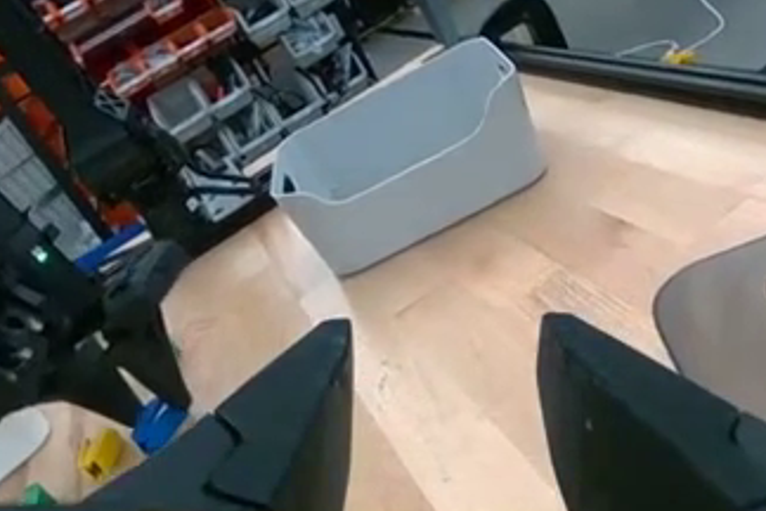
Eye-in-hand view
From the tips of the fingers, how far is it to the white bin near (x=379, y=199) (cm)? Digits only.
Answer: 42.9
